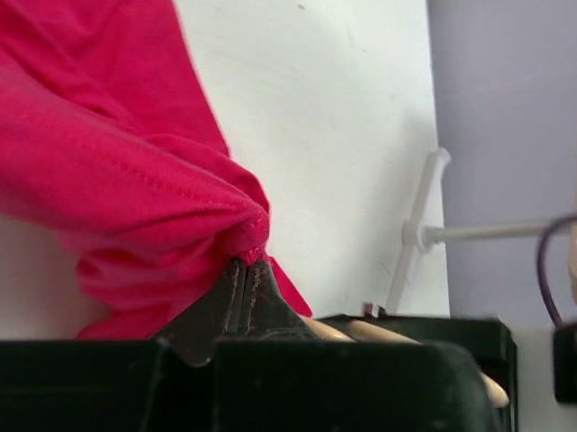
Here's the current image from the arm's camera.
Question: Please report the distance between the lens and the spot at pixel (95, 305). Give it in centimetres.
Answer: The camera is 31.6 cm from the spot at pixel (95, 305).

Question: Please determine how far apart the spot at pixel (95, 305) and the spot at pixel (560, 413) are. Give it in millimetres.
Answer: Roughly 300 mm.

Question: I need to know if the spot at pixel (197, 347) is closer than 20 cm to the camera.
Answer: Yes

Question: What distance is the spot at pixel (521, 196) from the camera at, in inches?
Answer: Somewhere near 30.9 in.

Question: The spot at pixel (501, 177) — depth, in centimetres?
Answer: It's about 80.6 cm away.

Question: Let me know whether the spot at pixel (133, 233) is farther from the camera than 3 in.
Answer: Yes

